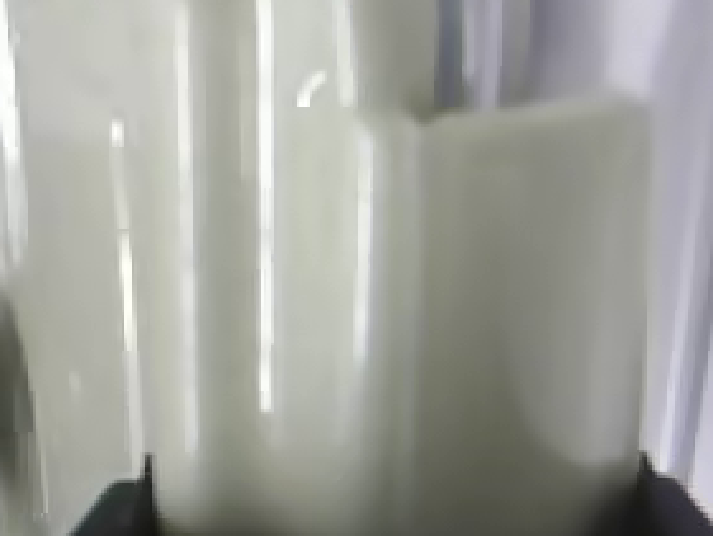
Can you tell how far the spot at (562, 494) is from the camera? Tell me briefly.
Answer: 9.7 cm or so.
Work out how much farther the spot at (635, 494) lies from the camera than the spot at (450, 217) does. Answer in a sentence.
Answer: Depth difference is 2.1 cm.
distance camera the spot at (425, 532)
Tell me briefly.
Answer: 9.3 cm from the camera.
What distance separates the spot at (392, 207) from the camera? Answer in a sentence.
Answer: The depth is 8.6 cm.
Is the spot at (592, 209) more distant from the camera than 20 cm? Answer yes or no.
Answer: no
What's the distance from my viewpoint to the spot at (320, 336)? Tell me briefly.
Answer: About 9.1 cm from the camera.
